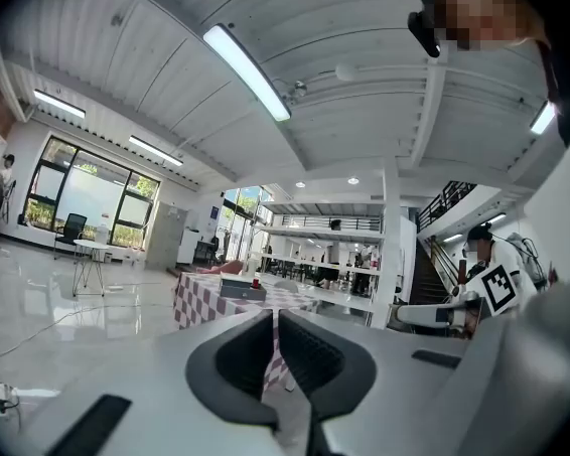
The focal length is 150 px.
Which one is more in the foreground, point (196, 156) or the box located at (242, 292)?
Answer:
The box located at (242, 292)
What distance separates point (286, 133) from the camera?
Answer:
About 212 cm
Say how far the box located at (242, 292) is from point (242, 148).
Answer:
About 283 cm
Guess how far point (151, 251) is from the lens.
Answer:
About 316 cm
